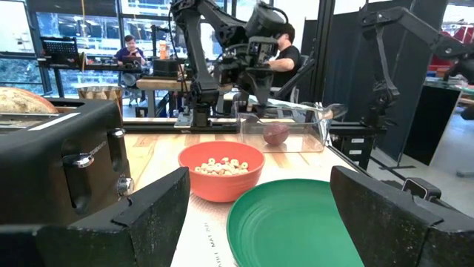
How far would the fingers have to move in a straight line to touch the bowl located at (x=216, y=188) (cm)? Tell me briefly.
I'd put it at 27.2 cm.
